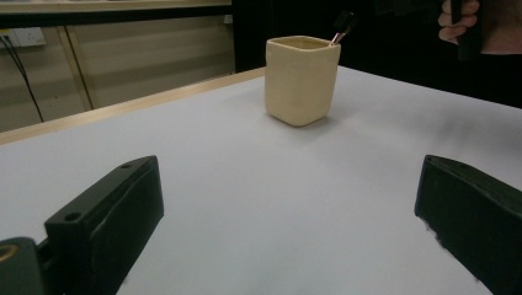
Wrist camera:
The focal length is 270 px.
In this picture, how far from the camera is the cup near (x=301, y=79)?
around 0.345 metres

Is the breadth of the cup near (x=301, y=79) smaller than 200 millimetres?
yes

